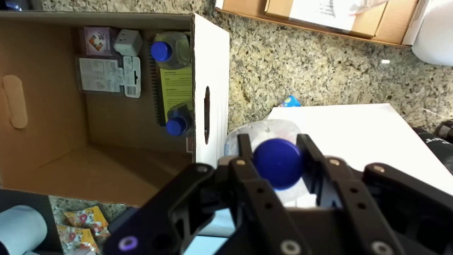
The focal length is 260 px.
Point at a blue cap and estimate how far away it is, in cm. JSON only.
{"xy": [277, 158], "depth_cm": 15.1}
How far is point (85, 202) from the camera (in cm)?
63.9
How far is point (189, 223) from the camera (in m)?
0.114
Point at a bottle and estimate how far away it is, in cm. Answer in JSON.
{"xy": [179, 114], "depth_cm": 45.5}
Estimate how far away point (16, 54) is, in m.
0.501
